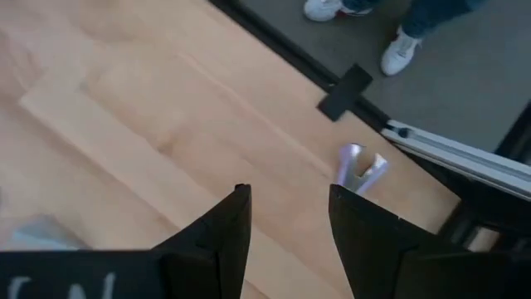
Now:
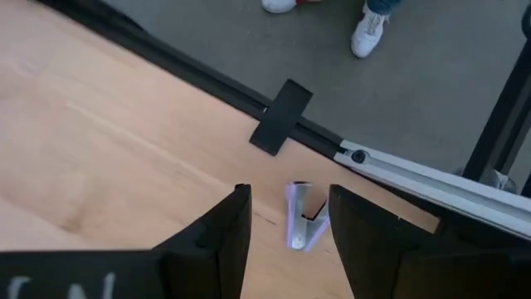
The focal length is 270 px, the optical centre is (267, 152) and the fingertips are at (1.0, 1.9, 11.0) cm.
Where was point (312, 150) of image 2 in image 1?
[364, 123]
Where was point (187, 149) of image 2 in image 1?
[266, 105]
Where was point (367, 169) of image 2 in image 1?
[409, 141]
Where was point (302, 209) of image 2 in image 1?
[352, 166]
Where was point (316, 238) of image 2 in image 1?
[361, 192]
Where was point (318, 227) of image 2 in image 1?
[363, 183]
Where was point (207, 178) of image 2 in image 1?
[278, 130]
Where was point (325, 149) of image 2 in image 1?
[375, 124]
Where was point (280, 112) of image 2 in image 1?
[345, 89]
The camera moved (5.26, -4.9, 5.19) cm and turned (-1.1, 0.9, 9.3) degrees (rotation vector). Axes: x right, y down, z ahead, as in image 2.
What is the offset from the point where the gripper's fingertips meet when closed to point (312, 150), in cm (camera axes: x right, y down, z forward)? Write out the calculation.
In image 1: (364, 123)
Lens distortion: small
Corrected for the turn = (364, 123) rotated by (1.1, -0.9, -9.3) degrees = (353, 103)
Shift in y = 103 − 150 = -47 px
Pixels from centre = 103 − 152 = -49 px
Depth = (focal length × move down − pixels from centre × move ahead) ÷ shift = (270 × (-4.9) − (-49) × 5.19) ÷ (-47) = (-1323 − (-254.31)) ÷ (-47) = -1068.69 ÷ (-47) = 22.7 cm
Right of the camera = (x − centre x) × depth ÷ focal length = (312 − 267) × 22.7 ÷ 270 = 3.8 cm
Down from the camera = (y − centre y) × depth ÷ focal length = (150 − 152) × 22.7 ÷ 270 = -0.2 cm
Offset = (right, down, depth) − fingertips = (3.8, -0.2, 22.7) − (1.0, 1.9, 11.0) = (2.8, -2.1, 11.7) cm
Between the fingers? no
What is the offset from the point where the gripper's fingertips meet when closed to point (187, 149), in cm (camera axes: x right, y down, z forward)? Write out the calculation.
In image 1: (266, 105)
Lens distortion: small
Corrected for the turn = (266, 105) rotated by (1.1, -0.9, -9.3) degrees = (254, 101)
Shift in x = 254 − 187 = 67 px
Pixels from centre = 254 − 267 = -13 px
Depth = (focal length × move right − pixels from centre × move ahead) ÷ shift = (270 × 5.26 − (-13) × 5.19) ÷ 67 = (1420.2 − (-67.47)) ÷ 67 = 1487.67 ÷ 67 = 22.2 cm
Right of the camera = (x − centre x) × depth ÷ focal length = (187 − 267) × 22.2 ÷ 270 = -6.6 cm
Down from the camera = (y − centre y) × depth ÷ focal length = (149 − 152) × 22.2 ÷ 270 = -0.2 cm
Offset = (right, down, depth) − fingertips = (-6.6, -0.2, 22.2) − (1.0, 1.9, 11.0) = (-7.6, -2.1, 11.2) cm
Between the fingers? no
